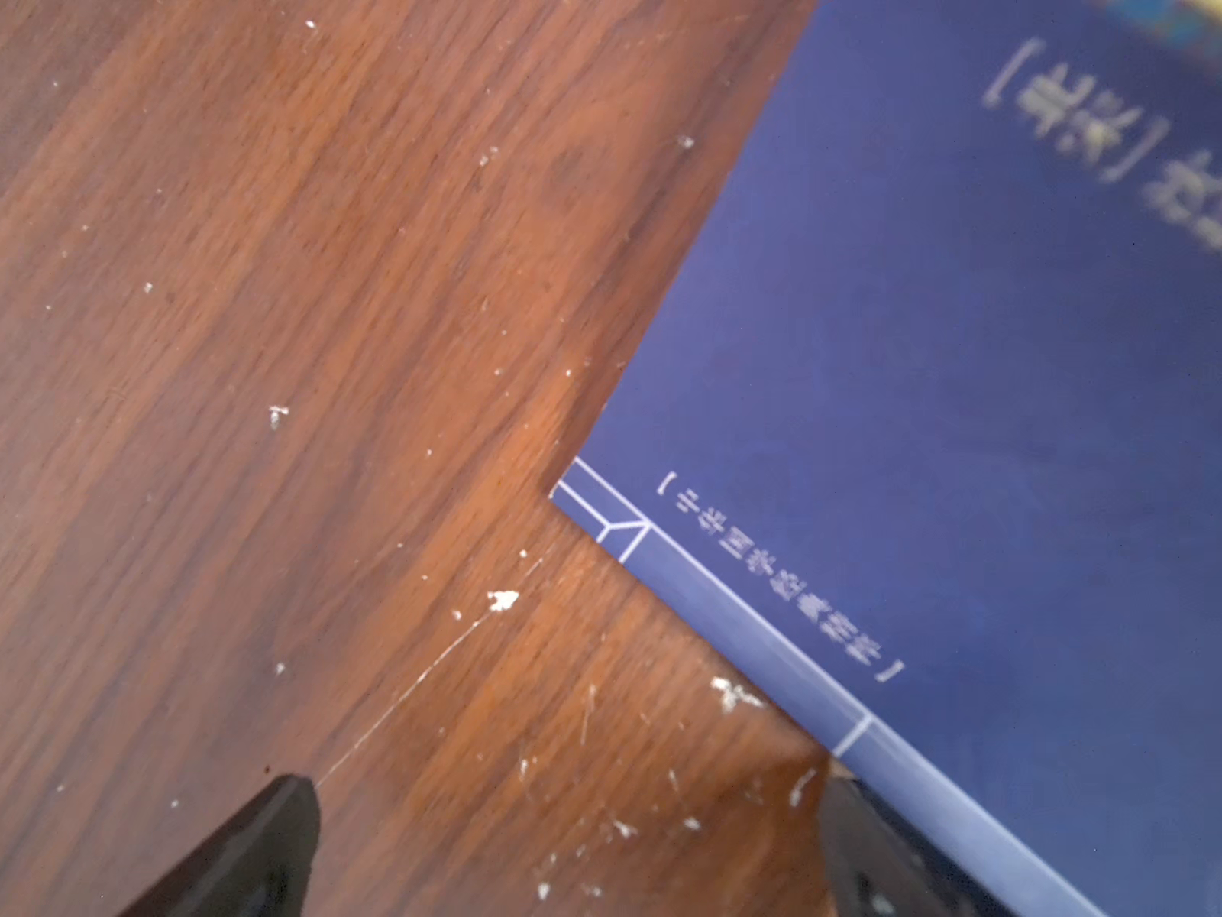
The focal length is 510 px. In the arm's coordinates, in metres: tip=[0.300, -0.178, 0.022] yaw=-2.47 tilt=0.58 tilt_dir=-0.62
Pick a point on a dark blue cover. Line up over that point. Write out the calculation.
Dark blue cover: pixel (937, 463)
Where the gripper would land: (575, 755)
Gap right in the picture ≈ 0.058 m
Gap up in the picture ≈ 0.051 m
Picture right, in the arm's axes = (cos(yaw), sin(yaw)) = (cos(-2.47), sin(-2.47)) = (-0.783, -0.622)
Picture up, in the arm's axes = (-sin(yaw), cos(yaw)) = (0.622, -0.783)
Move = gap right · picture right + gap up · picture up = 0.058 · (-0.783, -0.622) + 0.051 · (0.622, -0.783) = (-0.014, -0.076) m
Target = tip + move = (0.300, -0.178) + (-0.014, -0.076) = (0.286, -0.254) m
Distance to move = √((-0.014)² + (-0.076)²) = 0.077 m
Lined up before moving (within 0.02 m)? 0.077 ≥ 0.02, so no
